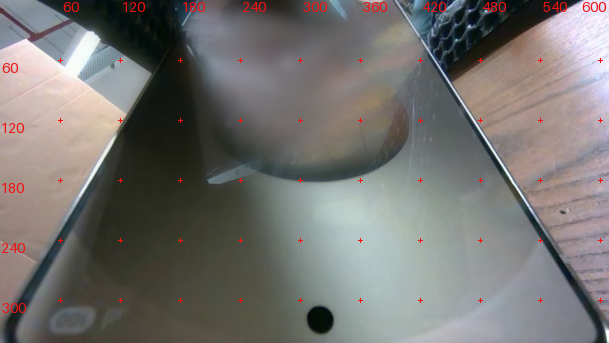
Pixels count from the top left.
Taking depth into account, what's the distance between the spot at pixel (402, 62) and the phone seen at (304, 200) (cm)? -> ~4.9 centimeters
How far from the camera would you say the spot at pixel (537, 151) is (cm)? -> ~16.4 centimeters
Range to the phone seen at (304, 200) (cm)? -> ~7.0 centimeters
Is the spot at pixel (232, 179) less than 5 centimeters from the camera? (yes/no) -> no
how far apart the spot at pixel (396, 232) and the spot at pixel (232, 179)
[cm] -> ~3.8 centimeters
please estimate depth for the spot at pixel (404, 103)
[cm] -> ~7.9 centimeters
